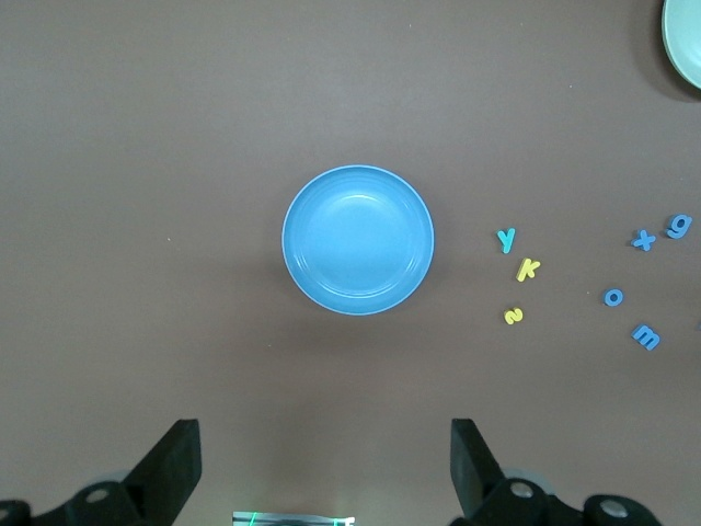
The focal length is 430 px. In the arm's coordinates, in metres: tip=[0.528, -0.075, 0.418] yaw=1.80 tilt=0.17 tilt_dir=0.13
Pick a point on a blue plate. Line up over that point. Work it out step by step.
Blue plate: at (358, 227)
Spot straight below the gripper: (351, 235)
Gap right in the picture ≈ 0.011 m
Gap up in the picture ≈ 0.010 m
Picture right, in the arm's axes = (cos(yaw), sin(yaw)) = (cos(1.80), sin(1.80)) = (-0.227, 0.974)
Picture up, in the arm's axes = (-sin(yaw), cos(yaw)) = (-0.974, -0.227)
Move = gap right · picture right + gap up · picture up = 0.011 · (-0.227, 0.974) + 0.010 · (-0.974, -0.227) = (-0.012, 0.008) m
New position = tip + move = (0.528, -0.075) + (-0.012, 0.008) = (0.516, -0.067) m
Distance to move = √((-0.012)² + 0.008²) = 0.014 m
Already lined up (within 0.02 m)? 0.014 < 0.02, so yes
